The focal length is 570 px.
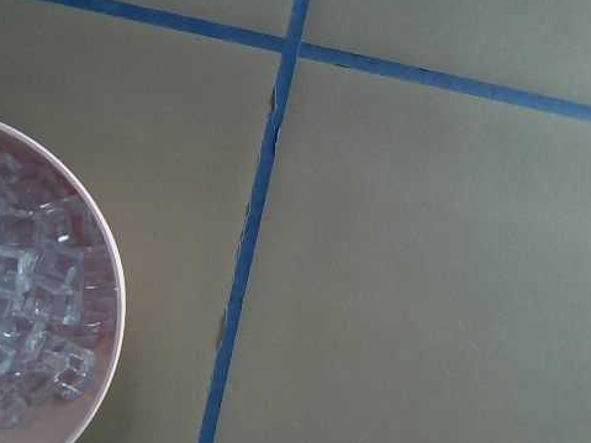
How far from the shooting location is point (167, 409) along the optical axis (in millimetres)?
376

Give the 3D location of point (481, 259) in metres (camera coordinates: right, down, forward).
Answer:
(0.125, 0.026, 0.392)

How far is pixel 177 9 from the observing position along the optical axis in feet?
1.239

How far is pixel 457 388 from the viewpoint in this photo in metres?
0.391

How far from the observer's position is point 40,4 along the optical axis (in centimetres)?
37.1

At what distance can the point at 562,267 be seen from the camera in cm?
39.6

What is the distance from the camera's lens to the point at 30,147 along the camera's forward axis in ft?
0.906

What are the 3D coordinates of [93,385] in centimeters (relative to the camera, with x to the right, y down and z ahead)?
(-11.3, 9.2, 31.1)

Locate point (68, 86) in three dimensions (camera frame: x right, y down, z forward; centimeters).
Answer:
(-15.0, -8.9, 37.2)

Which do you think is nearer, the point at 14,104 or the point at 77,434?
the point at 77,434

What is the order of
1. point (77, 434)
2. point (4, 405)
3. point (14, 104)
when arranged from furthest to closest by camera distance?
point (14, 104) > point (4, 405) > point (77, 434)

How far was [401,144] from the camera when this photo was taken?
0.388 meters

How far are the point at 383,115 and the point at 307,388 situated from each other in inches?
7.48

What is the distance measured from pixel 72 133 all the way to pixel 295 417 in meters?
0.242

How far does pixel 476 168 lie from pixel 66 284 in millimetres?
272

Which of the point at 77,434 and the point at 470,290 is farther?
the point at 470,290

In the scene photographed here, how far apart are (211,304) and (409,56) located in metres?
0.212

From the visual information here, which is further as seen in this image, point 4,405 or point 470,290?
point 470,290

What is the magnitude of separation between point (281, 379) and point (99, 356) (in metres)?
0.123

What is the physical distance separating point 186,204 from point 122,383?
0.128 metres

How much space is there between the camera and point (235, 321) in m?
0.379

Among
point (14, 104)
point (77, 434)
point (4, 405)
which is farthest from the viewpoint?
point (14, 104)

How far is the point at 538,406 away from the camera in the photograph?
1.295 ft
